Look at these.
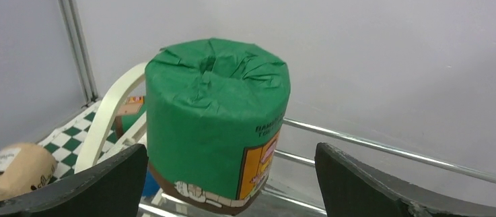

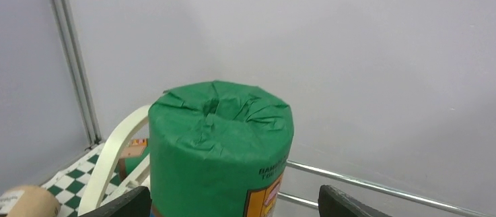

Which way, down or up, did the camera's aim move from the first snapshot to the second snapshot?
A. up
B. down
A.
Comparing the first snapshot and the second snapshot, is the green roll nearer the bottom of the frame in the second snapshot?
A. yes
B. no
A.
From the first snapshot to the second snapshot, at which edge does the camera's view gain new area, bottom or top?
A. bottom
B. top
B.
